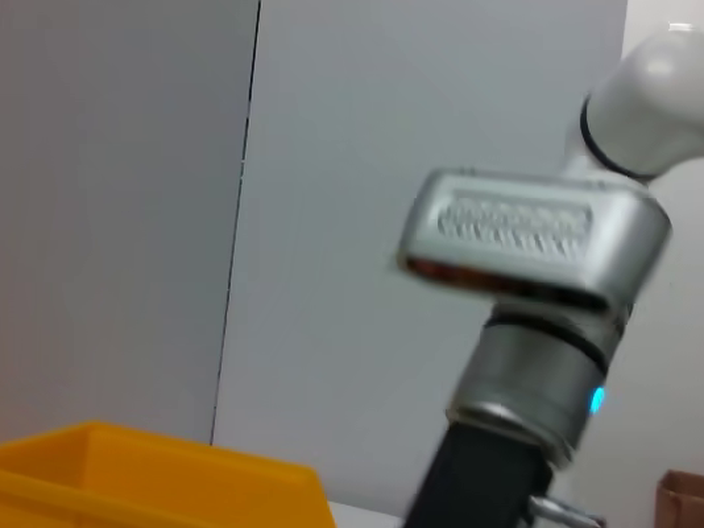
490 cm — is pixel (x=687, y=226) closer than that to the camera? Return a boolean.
true
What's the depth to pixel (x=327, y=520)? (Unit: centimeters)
53.1 cm, roughly.
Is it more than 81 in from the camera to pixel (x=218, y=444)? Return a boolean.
false
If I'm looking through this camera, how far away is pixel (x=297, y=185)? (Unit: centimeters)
About 92.4 cm from the camera.
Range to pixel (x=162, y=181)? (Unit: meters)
Looks like 0.774 m.
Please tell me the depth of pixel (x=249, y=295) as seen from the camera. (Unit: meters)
Its depth is about 0.938 m.
